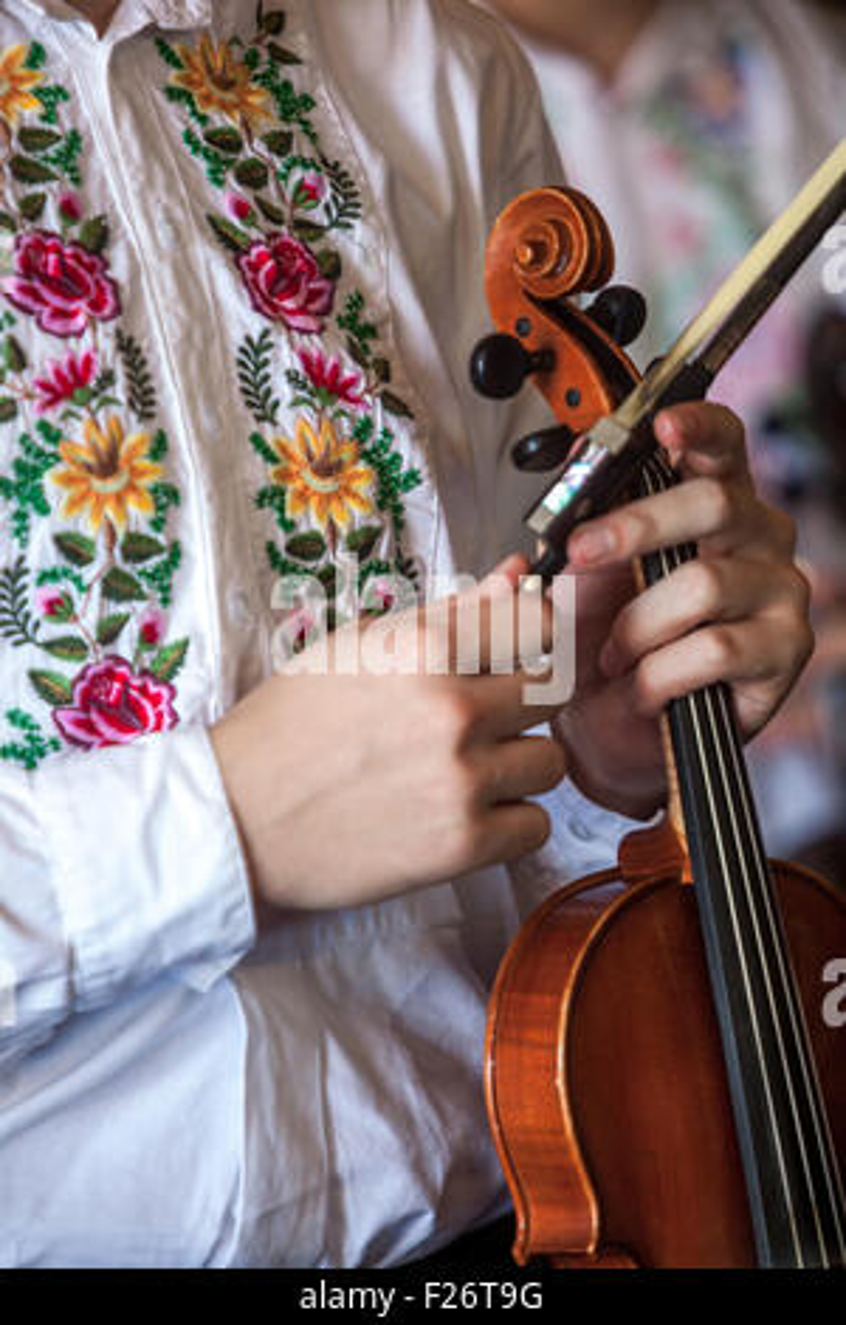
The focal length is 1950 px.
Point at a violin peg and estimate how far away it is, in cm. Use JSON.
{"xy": [506, 365], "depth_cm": 59.2}
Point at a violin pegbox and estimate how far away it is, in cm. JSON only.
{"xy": [554, 319], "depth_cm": 61.3}
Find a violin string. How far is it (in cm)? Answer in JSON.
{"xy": [737, 934], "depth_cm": 58.0}
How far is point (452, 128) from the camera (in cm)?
69.3
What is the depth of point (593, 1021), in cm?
56.0
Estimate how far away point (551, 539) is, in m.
0.553
